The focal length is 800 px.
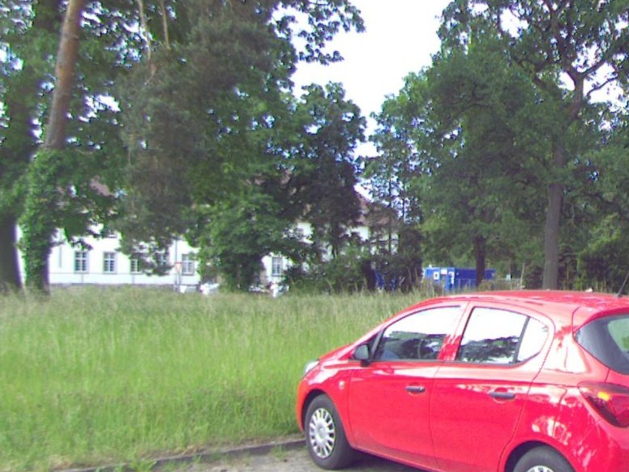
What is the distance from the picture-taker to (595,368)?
4414mm

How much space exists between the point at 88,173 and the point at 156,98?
19.2 feet

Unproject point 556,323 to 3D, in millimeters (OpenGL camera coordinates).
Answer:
(1478, -515, -4746)

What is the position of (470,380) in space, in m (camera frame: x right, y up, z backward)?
(1.01, -0.91, -5.12)

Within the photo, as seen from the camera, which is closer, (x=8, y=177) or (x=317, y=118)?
(x=8, y=177)

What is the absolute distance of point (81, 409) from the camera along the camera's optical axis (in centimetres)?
770

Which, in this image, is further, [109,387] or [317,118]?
[317,118]

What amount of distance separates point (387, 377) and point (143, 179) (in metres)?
17.3

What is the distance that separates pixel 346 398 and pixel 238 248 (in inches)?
1771

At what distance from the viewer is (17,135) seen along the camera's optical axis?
27069 millimetres

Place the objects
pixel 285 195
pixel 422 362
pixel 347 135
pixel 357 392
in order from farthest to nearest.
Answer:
pixel 347 135 → pixel 285 195 → pixel 357 392 → pixel 422 362

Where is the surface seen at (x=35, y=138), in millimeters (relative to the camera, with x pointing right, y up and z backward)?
(-8749, 2999, -28690)

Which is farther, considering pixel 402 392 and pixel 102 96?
pixel 102 96

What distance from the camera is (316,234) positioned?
51955 mm

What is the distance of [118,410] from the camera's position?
7652 mm

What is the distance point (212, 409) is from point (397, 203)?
45028mm

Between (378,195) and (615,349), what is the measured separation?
159 feet

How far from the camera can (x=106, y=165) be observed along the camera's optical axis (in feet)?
85.9

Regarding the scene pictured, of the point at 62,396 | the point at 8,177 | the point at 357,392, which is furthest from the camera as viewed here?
the point at 8,177

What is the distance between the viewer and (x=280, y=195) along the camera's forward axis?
56.0 m

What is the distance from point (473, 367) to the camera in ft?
17.0

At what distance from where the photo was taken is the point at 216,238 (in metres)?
52.1

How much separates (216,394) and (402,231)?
146 feet
